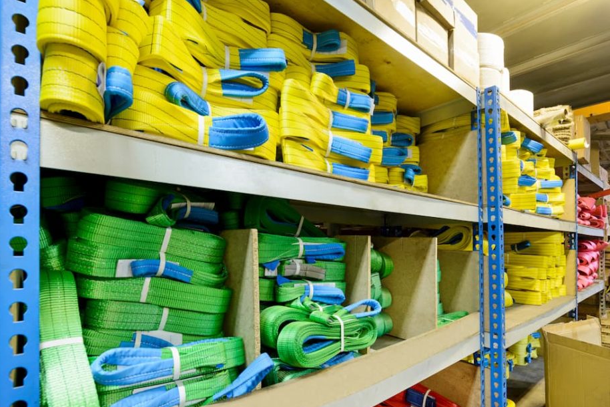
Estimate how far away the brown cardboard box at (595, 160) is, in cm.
304.3
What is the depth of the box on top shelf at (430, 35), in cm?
107.6
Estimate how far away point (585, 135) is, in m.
2.318
